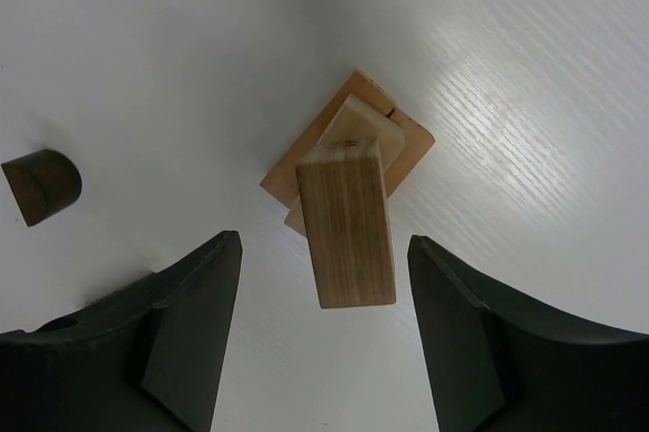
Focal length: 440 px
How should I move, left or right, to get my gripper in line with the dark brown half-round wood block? left
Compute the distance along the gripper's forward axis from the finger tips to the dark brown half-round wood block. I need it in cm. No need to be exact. 7 cm
